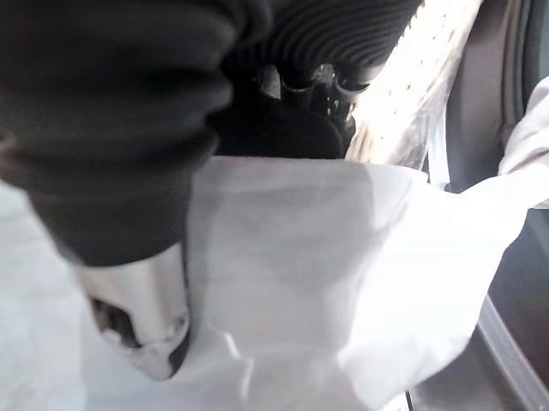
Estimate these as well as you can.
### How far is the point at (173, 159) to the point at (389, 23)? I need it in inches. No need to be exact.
3

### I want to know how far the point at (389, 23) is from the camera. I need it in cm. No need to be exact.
7

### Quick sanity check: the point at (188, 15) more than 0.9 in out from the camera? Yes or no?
yes

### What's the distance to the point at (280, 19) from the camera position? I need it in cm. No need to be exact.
7

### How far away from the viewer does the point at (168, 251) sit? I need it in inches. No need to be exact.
3

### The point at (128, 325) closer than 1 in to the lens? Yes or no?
no

